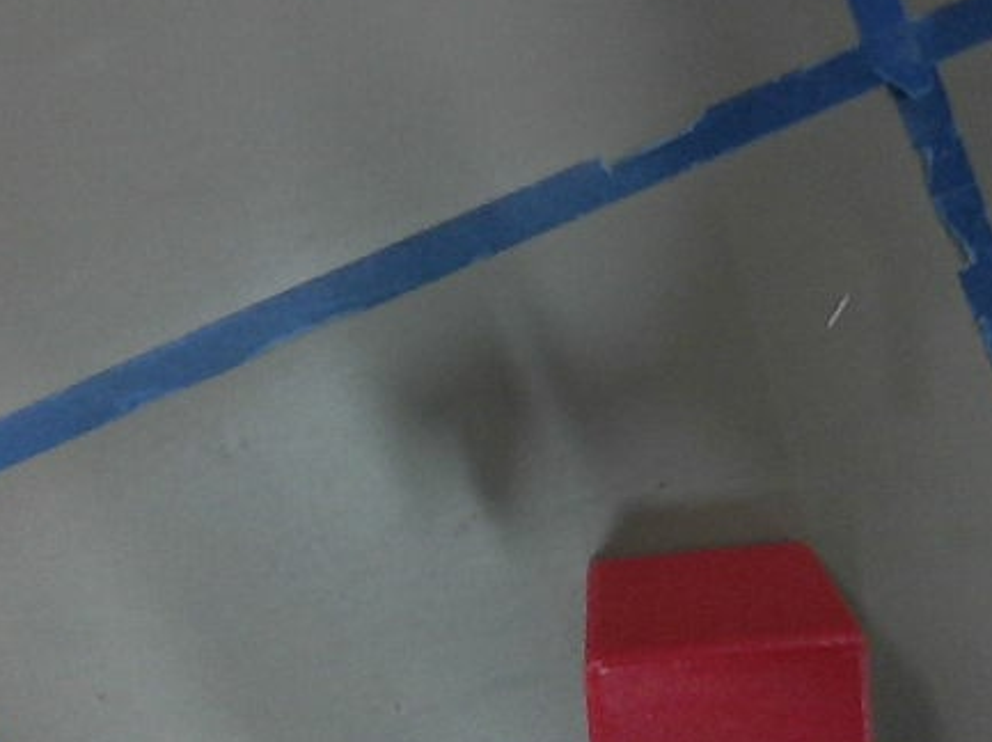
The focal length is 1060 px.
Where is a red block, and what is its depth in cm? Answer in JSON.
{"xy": [725, 653], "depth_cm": 18.5}
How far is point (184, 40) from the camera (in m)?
0.20
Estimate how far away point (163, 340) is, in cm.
21.5
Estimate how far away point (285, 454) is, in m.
0.22
